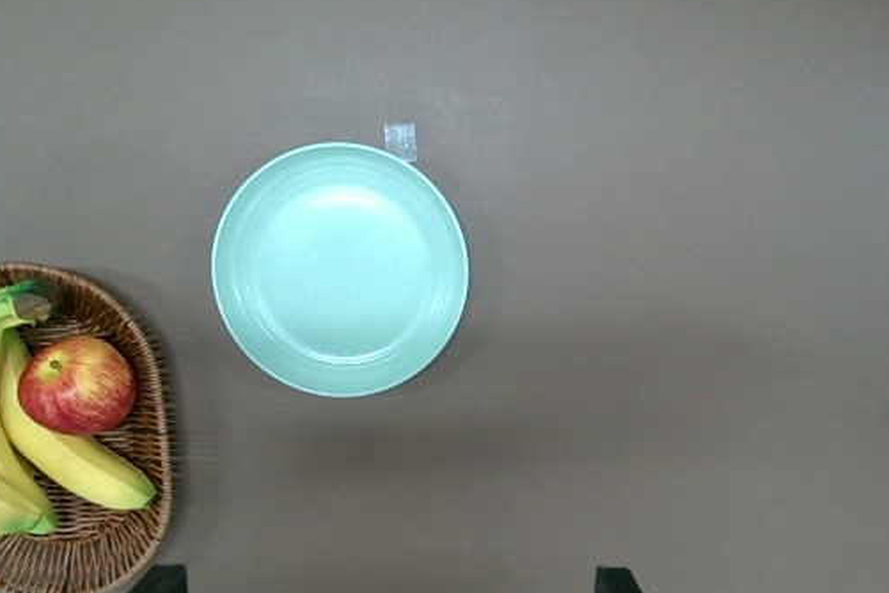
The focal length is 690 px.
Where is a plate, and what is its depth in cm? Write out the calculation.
Position in the image: (338, 260)
Endpoints: (212, 269), (467, 269)
Size in the image = 467 - 212 = 255 px
Physical size ≈ 19.9 cm
Depth = focal length × physical size / size in the image = 690 × 19.9 / 255 = 53.8 cm
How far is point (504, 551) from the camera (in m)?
0.60
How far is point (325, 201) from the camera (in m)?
0.54
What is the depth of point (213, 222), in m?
0.55
